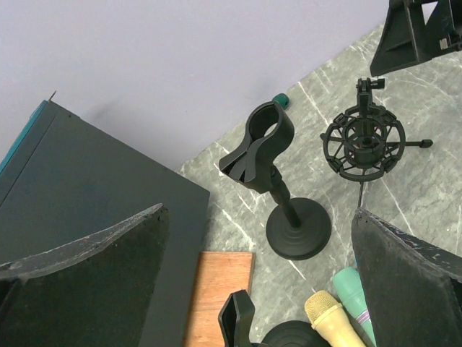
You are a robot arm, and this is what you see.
Q: Identify whether the wooden board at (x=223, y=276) is left or right of the gripper in the image. Reply in plain English.
A: The answer is left.
Q: Which side of the fingers is the mint-green microphone on, and how far over in millimeters? Reply in plain English.
A: Probably 106mm right.
Q: How much reach is still needed along the approach axis to get level with the mint-green microphone in millimeters? Reply in plain English.
A: The mint-green microphone: 79mm.
